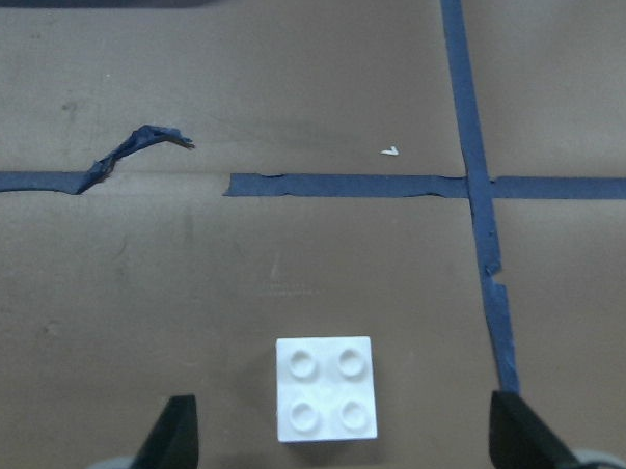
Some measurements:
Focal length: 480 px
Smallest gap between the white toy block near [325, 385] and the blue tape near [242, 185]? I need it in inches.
2.4
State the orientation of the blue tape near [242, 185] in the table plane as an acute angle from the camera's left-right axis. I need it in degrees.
2
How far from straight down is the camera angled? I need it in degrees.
18
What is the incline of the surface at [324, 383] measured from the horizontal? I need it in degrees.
1
